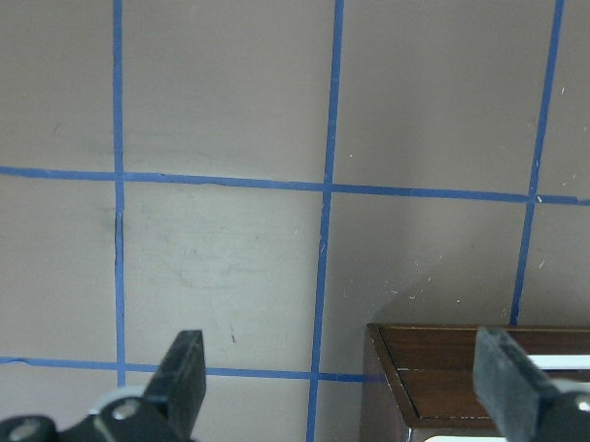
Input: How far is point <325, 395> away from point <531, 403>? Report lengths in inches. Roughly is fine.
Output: Somewhere around 19in.
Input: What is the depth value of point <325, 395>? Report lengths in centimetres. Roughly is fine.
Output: 57cm, roughly.
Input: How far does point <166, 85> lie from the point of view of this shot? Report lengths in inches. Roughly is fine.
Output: Roughly 20in.
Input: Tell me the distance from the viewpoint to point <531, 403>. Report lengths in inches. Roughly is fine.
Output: Close to 4in.
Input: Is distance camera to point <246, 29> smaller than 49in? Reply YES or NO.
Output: YES
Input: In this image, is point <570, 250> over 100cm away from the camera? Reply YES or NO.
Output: NO
